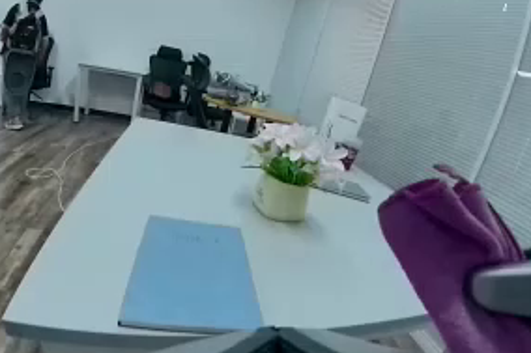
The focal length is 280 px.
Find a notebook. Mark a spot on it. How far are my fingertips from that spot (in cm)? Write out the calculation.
Where the fingertips would meet: pixel (292, 315), depth ≈ 11.0 cm
Notebook: pixel (193, 273), depth ≈ 33.4 cm
Ahead = object depth − fingertip depth = 33.4 − 11.0 = 22.4 cm
Right of the fingertips ≈ -10.7 cm
Down from the fingertips ≈ 5.6 cm
Straight-line distance = √(ahead² + right² + down²) = √(22.4² + (-10.7)² + 5.6²) = 25.4 cm
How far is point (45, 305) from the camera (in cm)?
22.6
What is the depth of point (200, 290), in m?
0.311
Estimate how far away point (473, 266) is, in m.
0.146
